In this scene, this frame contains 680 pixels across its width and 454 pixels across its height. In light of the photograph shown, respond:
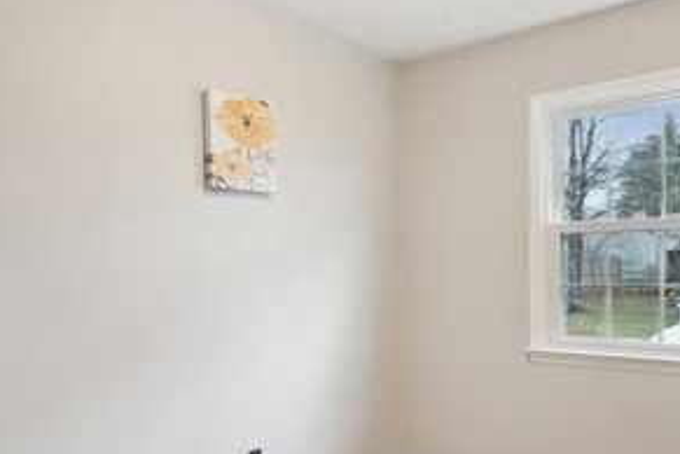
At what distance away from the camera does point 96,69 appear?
228 cm

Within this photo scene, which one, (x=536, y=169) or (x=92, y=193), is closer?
(x=92, y=193)

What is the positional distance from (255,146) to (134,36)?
2.39 ft

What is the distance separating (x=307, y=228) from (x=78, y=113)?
1.34m

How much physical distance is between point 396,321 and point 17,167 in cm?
243

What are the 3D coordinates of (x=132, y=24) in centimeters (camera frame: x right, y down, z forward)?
(-80, -76, 242)

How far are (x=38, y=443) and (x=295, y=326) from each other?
1380mm

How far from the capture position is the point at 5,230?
77.3 inches

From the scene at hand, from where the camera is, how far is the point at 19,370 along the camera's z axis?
1976 millimetres

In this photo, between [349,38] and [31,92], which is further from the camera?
[349,38]

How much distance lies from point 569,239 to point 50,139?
2.58 meters

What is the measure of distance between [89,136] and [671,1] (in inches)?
104

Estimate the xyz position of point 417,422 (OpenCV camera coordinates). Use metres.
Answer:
(0.42, 1.13, 3.80)

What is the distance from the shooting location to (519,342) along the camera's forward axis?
3.51 metres

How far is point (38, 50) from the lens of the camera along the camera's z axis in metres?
2.09

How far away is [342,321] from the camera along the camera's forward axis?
136 inches

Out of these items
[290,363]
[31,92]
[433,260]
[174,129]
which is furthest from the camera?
[433,260]

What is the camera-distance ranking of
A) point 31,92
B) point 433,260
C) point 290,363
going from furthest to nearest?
point 433,260, point 290,363, point 31,92

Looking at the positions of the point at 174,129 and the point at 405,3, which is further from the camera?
the point at 405,3

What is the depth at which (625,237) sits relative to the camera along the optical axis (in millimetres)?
3359

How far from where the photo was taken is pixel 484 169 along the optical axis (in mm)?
3682

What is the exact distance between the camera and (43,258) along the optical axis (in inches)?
81.3

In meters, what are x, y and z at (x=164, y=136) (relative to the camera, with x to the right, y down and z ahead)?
(-0.70, -0.35, 2.52)
